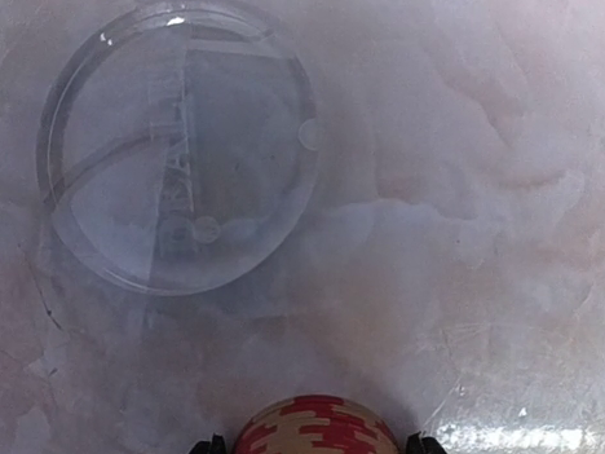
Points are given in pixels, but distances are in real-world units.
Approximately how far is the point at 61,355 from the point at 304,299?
0.195 feet

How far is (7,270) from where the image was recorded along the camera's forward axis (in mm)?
95

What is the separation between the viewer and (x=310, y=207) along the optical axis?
0.094 meters

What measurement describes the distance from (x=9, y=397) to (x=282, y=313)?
0.076 m

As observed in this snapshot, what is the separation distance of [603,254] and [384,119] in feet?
0.204

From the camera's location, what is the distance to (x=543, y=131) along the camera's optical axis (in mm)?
94

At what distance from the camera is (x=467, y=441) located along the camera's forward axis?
94mm

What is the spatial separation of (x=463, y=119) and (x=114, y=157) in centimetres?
7.6

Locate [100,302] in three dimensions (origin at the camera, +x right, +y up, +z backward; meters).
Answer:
(-0.045, -0.017, -0.095)

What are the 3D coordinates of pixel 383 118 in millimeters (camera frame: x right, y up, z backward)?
(17, 23, -94)

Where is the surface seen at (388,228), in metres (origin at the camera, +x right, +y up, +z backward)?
(0.018, 0.000, -0.094)

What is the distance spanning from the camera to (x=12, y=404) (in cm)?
9.5

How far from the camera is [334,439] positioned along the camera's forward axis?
7.8 centimetres

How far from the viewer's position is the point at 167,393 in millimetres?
95

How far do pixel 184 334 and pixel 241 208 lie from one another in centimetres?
3.0

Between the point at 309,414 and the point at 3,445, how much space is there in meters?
0.086

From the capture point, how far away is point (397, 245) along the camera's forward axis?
9.4 cm

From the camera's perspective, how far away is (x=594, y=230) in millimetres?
94
